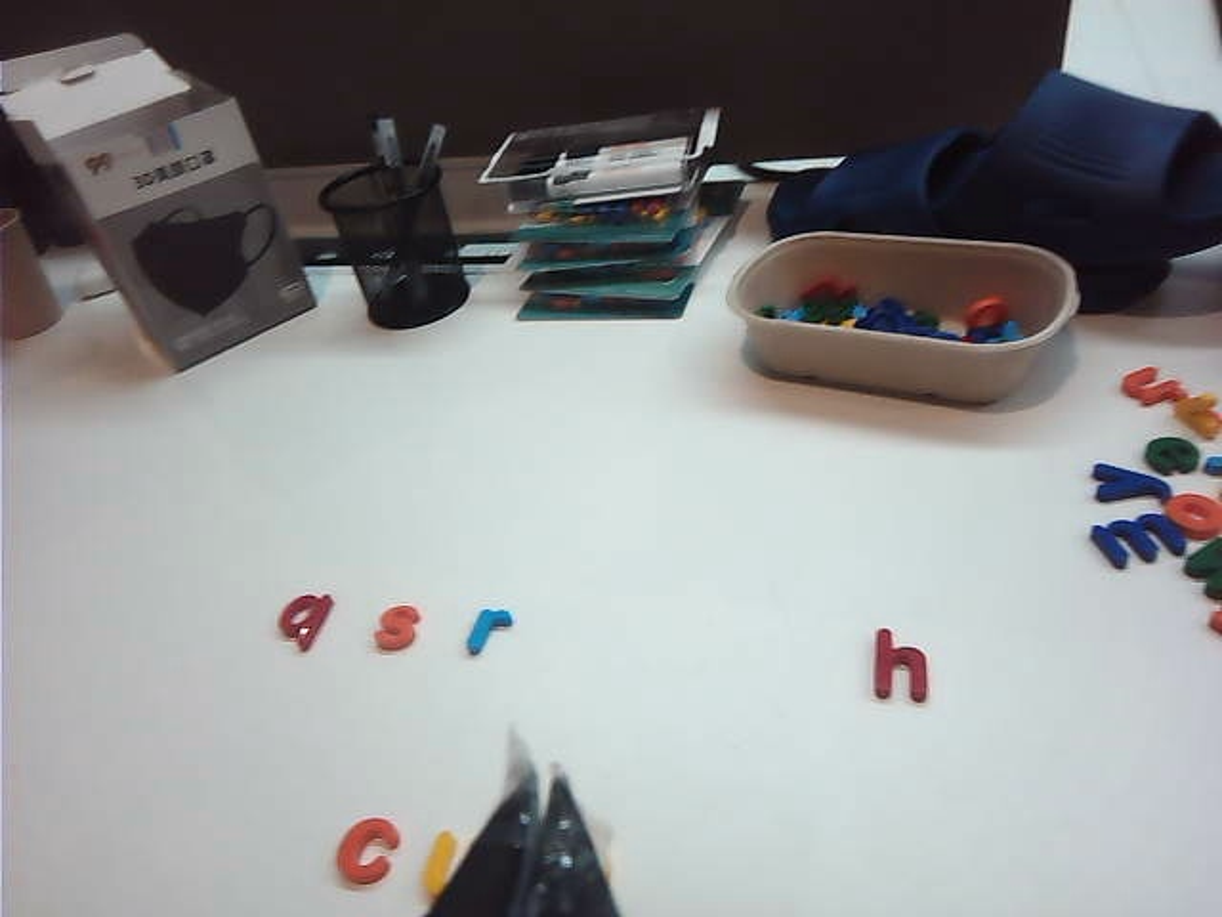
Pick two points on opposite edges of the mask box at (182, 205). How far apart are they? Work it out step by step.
Real span ~ 26.5 cm
Edges: (81, 45), (262, 330)
Apparent span = sqrt((262 - 81)**2 + (330 - 45)**2) = 338 px
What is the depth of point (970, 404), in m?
0.488
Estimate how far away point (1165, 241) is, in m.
0.484
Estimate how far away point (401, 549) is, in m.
0.472
